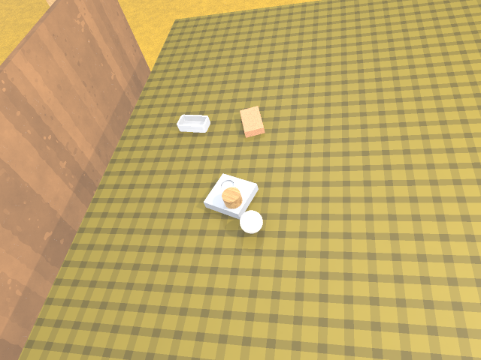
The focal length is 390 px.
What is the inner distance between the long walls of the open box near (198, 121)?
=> about 1.2 inches
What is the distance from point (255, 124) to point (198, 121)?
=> about 6.2 inches
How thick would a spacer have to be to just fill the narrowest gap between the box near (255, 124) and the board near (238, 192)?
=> about 4.8 inches
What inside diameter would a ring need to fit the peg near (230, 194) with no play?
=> about 1.4 inches
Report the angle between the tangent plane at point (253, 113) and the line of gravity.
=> about 90°
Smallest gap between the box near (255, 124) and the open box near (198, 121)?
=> about 3.0 inches
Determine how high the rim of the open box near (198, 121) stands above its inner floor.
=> about 0.6 inches
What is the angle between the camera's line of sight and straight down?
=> about 41°
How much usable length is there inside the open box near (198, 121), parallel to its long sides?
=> about 2.6 inches
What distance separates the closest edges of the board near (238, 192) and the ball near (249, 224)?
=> about 0.5 inches
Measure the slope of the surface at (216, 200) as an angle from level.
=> about 0°
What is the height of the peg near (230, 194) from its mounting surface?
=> about 0.9 inches
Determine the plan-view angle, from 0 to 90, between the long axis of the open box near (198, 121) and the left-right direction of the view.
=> about 17°
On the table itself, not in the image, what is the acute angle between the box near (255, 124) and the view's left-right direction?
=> about 82°
